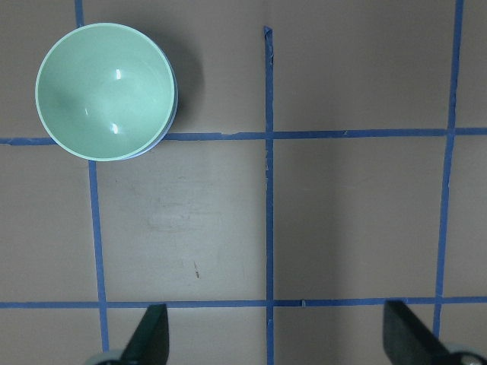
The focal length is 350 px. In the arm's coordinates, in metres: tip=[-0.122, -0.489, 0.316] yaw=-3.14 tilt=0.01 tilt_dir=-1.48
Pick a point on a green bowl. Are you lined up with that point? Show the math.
Green bowl: pixel (107, 87)
Spot straight below the gripper: (256, 202)
Error right in the image ≈ -0.187 m
Error up in the image ≈ 0.152 m
Image right, in the arm's axes = (cos(yaw), sin(yaw)) = (cos(-3.14), sin(-3.14)) = (-1.000, -0.002)
Image up, in the arm's axes = (-sin(yaw), cos(yaw)) = (0.002, -1.000)
Move = error right × image right + error up × image up = -0.187 × (-1.000, -0.002) + 0.152 × (0.002, -1.000) = (0.187, -0.152) m
Target = tip + move = (-0.122, -0.489) + (0.187, -0.152) = (0.065, -0.641) m
Distance to move = √(0.187² + (-0.152)²) = 0.241 m
Lined up (within 0.02 m)? 0.241 ≥ 0.02, so no
